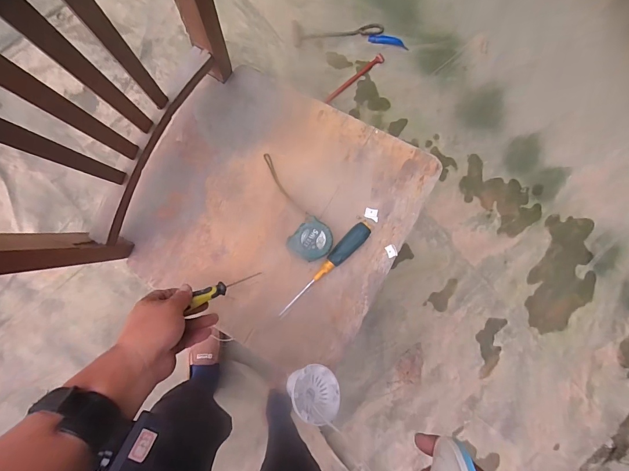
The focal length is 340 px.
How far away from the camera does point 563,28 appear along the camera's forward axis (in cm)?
108.8

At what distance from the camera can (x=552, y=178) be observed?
1183 millimetres

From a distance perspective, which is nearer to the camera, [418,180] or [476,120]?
[418,180]

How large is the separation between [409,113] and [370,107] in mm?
129

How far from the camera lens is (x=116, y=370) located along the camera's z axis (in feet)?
1.09

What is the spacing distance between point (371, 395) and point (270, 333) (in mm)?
663

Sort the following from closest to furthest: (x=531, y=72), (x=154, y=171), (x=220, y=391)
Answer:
(x=154, y=171) < (x=220, y=391) < (x=531, y=72)

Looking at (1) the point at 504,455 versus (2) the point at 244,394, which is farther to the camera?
(1) the point at 504,455

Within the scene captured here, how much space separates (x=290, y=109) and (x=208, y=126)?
0.457 ft

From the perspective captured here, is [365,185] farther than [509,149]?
No

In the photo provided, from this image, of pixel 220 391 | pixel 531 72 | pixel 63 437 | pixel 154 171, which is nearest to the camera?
pixel 63 437

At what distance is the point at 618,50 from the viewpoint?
3.659ft

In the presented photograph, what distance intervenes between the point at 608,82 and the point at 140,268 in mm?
1479

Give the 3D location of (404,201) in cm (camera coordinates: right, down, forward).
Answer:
(16.2, -6.1, 62.0)

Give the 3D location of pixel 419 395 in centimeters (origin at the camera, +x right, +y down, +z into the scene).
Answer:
(34.2, 52.4, 112.5)

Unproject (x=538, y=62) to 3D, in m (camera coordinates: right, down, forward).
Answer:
(0.726, -0.562, 1.116)

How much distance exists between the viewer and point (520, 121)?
1.16 m

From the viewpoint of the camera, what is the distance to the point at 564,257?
1180 mm

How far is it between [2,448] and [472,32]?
1382 mm

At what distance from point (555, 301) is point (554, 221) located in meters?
0.28

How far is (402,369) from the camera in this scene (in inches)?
43.59

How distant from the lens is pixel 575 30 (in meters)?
1.09

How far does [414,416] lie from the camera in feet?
3.68
